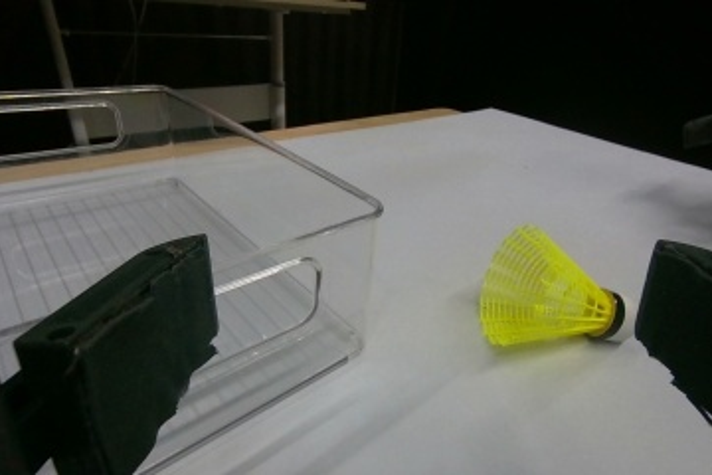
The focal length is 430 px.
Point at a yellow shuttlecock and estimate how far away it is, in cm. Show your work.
Location: (544, 301)
Opposite edges: (546, 236), (554, 337)
Size in the image = √((554 − 546)² + (337 − 236)²) = 101 px
Real size ≈ 5.3 cm
Distance = focal length × real size ÷ size in the image = 430 × 5.3 ÷ 101 = 22.6 cm
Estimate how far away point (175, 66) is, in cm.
155.9
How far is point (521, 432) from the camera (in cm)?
18.3
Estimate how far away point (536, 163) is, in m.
0.505
